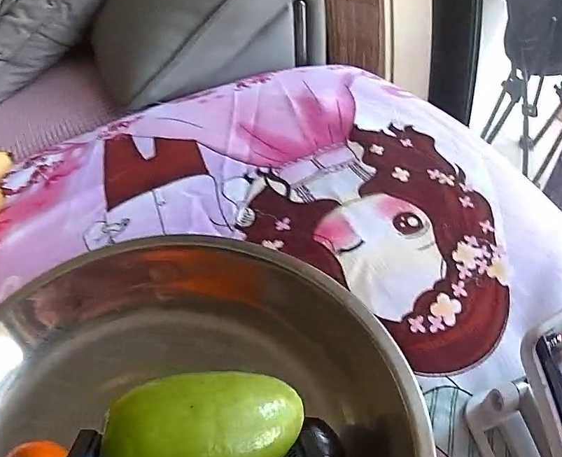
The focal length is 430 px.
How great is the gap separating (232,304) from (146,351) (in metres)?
0.051

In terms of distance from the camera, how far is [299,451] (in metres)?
0.099

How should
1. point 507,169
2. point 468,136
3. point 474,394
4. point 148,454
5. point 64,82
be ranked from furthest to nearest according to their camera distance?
point 64,82, point 468,136, point 507,169, point 474,394, point 148,454

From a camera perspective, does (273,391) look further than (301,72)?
No

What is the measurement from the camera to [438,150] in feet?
1.037

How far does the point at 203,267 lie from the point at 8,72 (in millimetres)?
458

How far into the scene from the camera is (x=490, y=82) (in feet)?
3.072

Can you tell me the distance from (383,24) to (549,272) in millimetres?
510

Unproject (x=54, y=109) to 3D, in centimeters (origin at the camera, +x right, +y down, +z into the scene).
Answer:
(-26.2, -15.9, 46.1)

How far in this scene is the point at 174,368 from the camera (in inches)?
7.88

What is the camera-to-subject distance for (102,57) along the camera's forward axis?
0.479 metres

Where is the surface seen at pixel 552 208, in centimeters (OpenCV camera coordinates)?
(19.7, -2.6, 26.7)

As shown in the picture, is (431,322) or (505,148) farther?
(505,148)

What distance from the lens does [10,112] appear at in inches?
18.43

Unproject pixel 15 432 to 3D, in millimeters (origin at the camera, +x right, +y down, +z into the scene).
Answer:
(-134, 101, 170)

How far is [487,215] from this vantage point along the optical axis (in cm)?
25.9

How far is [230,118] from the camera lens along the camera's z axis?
1.239 ft

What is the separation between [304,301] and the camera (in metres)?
0.198

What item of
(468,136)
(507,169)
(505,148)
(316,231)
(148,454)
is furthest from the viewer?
(505,148)

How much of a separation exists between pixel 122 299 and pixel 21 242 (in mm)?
131

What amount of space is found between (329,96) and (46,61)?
0.386 meters

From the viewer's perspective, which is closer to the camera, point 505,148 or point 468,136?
point 468,136

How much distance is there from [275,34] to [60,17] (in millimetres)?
268
